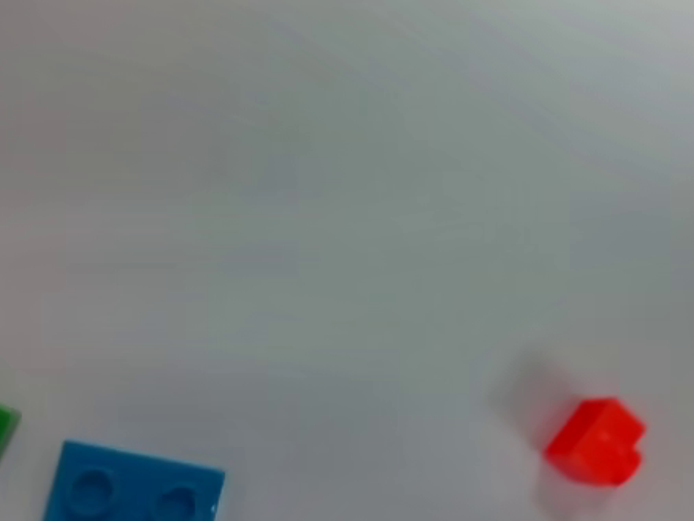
Operator: Give the depth of the dark red block at (594, 449) relative to the camera. Use inches. Roughly is fine. Use a full sentence.
Robot: The dark red block at (594, 449) has a depth from the camera of 8 inches.
